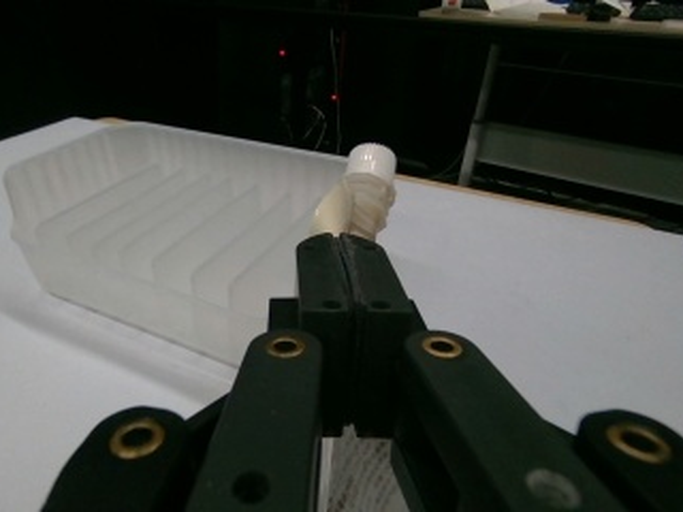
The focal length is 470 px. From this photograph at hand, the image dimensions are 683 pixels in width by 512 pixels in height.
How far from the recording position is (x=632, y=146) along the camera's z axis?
5.308ft

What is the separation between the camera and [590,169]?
66.55 inches

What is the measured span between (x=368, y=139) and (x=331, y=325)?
6.510 ft

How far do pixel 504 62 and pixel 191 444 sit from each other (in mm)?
1825

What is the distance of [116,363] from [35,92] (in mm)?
1262

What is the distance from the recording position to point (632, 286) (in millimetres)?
382

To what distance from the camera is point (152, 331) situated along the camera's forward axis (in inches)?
11.65

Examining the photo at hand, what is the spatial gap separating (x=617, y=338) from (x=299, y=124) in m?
1.874

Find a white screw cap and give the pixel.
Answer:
(370,163)

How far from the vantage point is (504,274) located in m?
0.386

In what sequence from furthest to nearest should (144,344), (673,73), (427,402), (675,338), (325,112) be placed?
1. (325,112)
2. (673,73)
3. (675,338)
4. (144,344)
5. (427,402)

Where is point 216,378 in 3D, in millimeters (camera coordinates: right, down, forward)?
(-75, 74, 273)

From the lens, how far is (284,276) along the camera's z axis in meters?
0.287

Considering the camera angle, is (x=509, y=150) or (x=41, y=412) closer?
(x=41, y=412)

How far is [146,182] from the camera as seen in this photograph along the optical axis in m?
0.361

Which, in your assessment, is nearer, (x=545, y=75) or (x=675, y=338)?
(x=675, y=338)

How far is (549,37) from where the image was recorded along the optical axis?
1053 mm

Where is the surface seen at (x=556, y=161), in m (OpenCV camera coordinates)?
(0.751, -0.335, 1.712)
